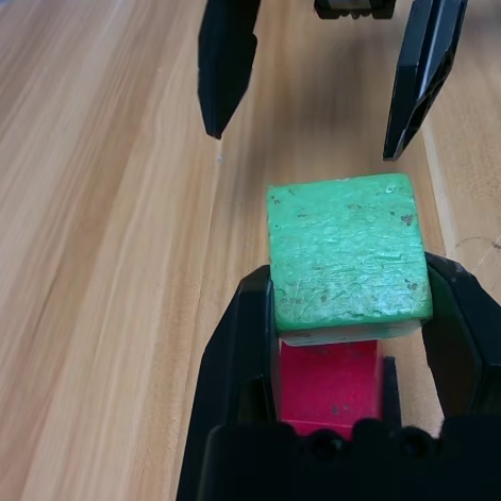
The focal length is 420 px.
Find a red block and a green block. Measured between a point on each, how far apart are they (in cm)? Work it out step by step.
Red block: at (331, 383), depth ≈ 15.8 cm
Green block: at (346, 241), depth ≈ 10.7 cm
Offset across the image ≈ 5.1 cm
Depth offset = 15.8 - 10.7 = 5.1 cm
Distance = sqrt(offset across the image^2 + depth offset^2) = sqrt(5.1^2 + 5.1^2) = 7.2 cm
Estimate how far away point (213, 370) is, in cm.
8.5
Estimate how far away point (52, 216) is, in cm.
30.6
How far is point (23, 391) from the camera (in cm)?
23.4
